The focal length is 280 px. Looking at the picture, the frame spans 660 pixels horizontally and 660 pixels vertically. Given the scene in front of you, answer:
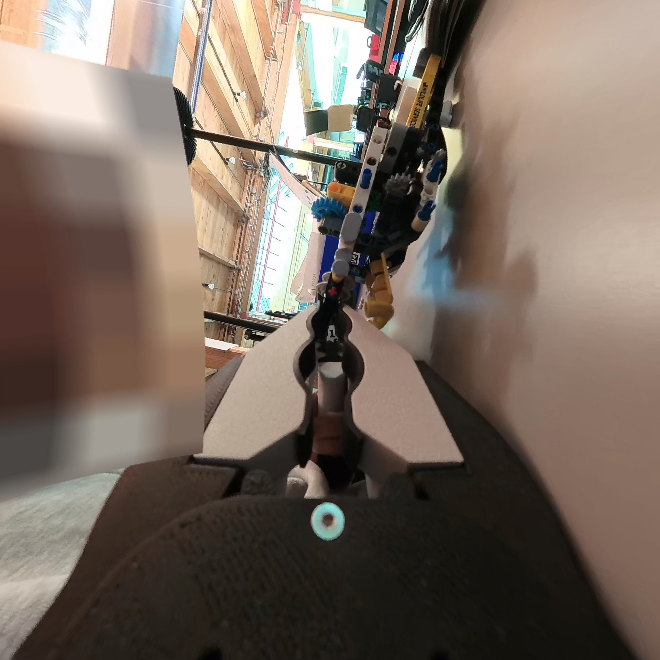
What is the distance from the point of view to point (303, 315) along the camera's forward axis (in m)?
0.119

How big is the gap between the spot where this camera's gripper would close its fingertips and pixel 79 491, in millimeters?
281

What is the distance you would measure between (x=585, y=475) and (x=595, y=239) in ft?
0.164

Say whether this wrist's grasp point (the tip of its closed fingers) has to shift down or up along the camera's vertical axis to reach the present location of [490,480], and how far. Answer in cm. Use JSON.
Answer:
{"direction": "down", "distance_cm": 4.7}

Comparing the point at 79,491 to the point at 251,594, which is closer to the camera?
the point at 251,594

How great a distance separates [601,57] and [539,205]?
3.5 centimetres

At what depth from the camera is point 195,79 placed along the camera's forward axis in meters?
3.503

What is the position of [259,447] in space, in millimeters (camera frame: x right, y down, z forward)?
(-17, 28, 66)

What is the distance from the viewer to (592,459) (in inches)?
2.10

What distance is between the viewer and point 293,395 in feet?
0.263

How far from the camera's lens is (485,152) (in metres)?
0.127

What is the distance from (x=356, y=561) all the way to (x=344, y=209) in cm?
14.3

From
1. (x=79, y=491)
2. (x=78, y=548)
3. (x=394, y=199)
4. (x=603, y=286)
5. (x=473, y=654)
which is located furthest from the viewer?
(x=79, y=491)

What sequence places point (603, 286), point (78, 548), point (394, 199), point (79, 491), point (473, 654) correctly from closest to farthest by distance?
point (473, 654)
point (603, 286)
point (394, 199)
point (78, 548)
point (79, 491)

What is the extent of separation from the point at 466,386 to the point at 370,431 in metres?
0.052

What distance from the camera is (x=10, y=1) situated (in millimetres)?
1744

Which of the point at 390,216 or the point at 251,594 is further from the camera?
the point at 390,216

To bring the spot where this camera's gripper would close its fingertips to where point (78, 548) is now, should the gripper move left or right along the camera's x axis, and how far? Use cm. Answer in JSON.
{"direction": "left", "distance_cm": 17.8}

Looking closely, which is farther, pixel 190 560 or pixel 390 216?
pixel 390 216

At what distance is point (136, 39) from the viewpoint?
2.206 m

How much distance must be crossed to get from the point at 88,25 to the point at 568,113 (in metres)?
3.043

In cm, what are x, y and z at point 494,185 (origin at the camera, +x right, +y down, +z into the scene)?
(6.7, -5.8, 11.2)

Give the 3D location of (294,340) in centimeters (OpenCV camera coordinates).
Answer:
(-1.3, 0.4, 10.4)

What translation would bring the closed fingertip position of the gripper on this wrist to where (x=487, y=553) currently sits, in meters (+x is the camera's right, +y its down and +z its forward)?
(0.026, 0.052, -0.107)

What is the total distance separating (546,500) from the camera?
0.061m

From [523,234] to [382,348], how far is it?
2.25 inches

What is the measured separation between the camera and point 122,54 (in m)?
2.206
